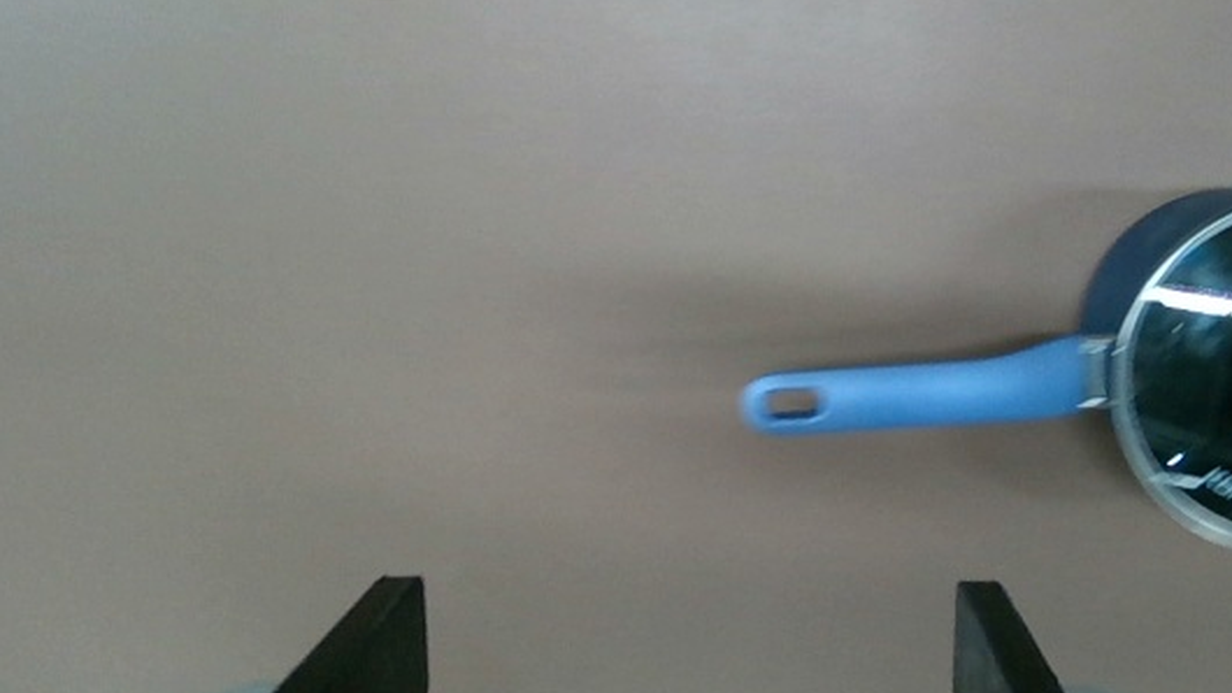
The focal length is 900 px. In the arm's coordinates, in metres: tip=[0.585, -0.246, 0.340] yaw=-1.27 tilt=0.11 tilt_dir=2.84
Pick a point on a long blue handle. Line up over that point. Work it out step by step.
Long blue handle: pixel (1035, 384)
Going straight down, the gripper lands at: (771, 257)
Error right in the image ≈ 0.125 m
Error up in the image ≈ -0.046 m
Image right, in the arm's axes = (cos(yaw), sin(yaw)) = (cos(-1.27), sin(-1.27)) = (0.296, -0.955)
Image up, in the arm's axes = (-sin(yaw), cos(yaw)) = (0.955, 0.296)
Move = error right × image right + error up × image up = 0.125 × (0.296, -0.955) + (-0.046) × (0.955, 0.296) = (-0.007, -0.133) m
Goal = tip + move = (0.585, -0.246) + (-0.007, -0.133) = (0.578, -0.379) m
Length of the move = √((-0.007)² + (-0.133)²) = 0.133 m
Lined up before the move (within 0.02 m)? 0.133 ≥ 0.02, so no
